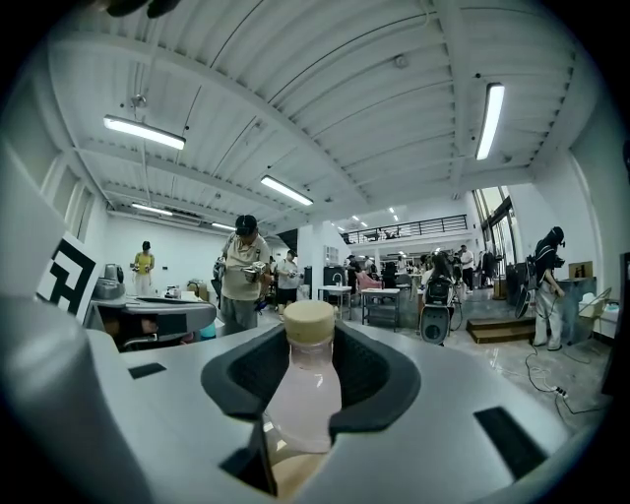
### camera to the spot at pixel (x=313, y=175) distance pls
~8.1 feet

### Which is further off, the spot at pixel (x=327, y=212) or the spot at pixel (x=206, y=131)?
the spot at pixel (x=327, y=212)

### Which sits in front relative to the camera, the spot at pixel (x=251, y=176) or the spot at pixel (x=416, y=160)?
the spot at pixel (x=416, y=160)

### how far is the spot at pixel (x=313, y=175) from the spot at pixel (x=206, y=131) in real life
~5.9 feet

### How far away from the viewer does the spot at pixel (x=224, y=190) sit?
~8.3 feet

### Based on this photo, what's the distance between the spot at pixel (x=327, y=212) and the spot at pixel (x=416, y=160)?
~7.9 feet

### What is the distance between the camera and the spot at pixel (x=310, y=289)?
~12.8 feet

